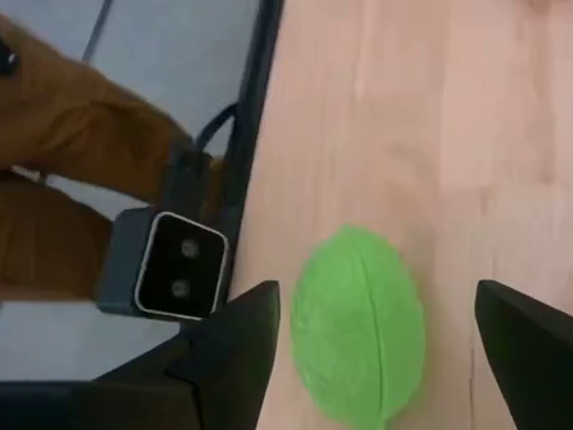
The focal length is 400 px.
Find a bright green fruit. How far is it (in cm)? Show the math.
Pixel: (359, 335)
Endpoints: (292, 336), (426, 336)
Apparent size = 426 - 292 = 134 px
Physical size: about 4.7 cm
Distance = focal length * physical size / apparent size = 400 * 4.7 / 134 = 14.0 cm
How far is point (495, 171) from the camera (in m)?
0.169
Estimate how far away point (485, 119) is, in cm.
17.8
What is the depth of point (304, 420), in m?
0.168
